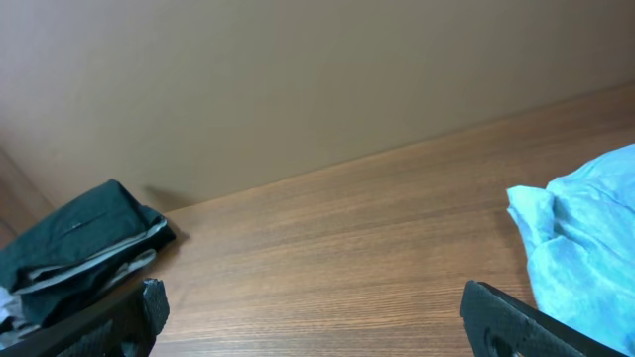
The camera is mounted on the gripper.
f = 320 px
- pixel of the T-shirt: 586,238
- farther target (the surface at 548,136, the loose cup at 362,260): can't see any loose cup
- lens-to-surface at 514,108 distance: 528 millimetres
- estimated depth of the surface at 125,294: 78 millimetres
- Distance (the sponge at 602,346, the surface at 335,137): can't see any sponge
